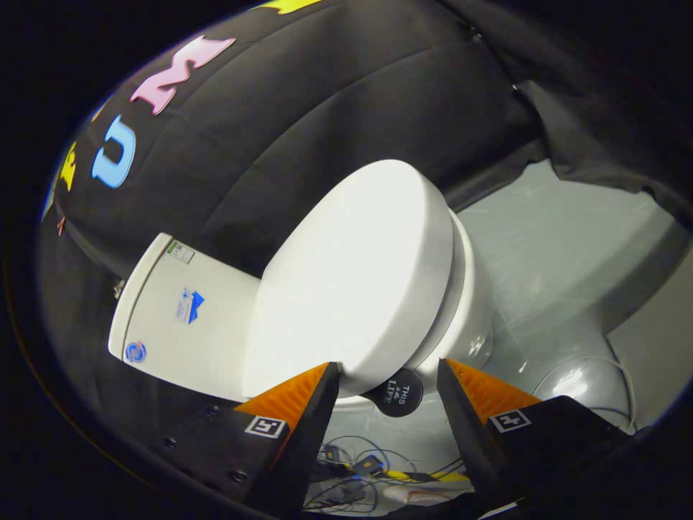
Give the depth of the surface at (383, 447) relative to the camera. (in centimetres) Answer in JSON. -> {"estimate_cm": 42.5}
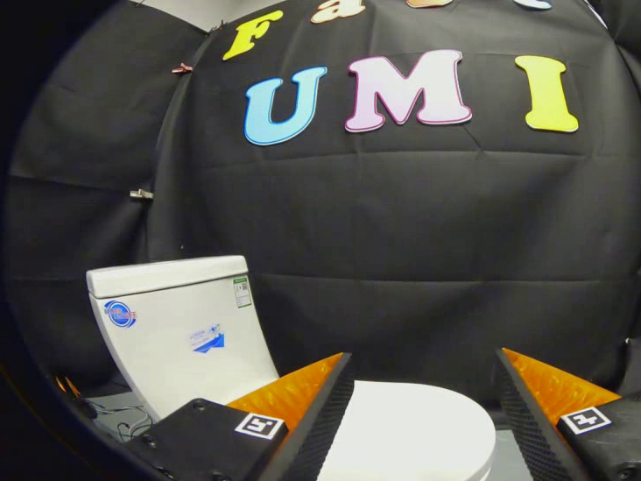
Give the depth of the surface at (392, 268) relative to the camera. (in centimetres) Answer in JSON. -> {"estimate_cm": 73.9}
